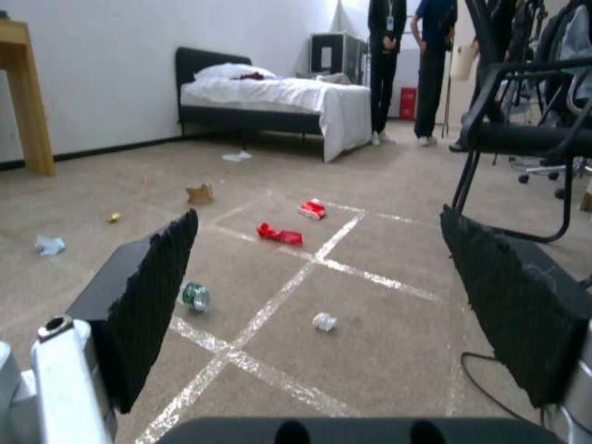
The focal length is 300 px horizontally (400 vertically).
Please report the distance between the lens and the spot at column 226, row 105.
about 130.2 inches
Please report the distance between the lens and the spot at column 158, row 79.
about 133.5 inches
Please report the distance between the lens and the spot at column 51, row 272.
about 43.5 inches
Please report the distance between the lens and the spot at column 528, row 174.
about 101.4 inches
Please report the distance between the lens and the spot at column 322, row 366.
about 29.8 inches
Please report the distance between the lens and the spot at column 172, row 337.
about 32.7 inches
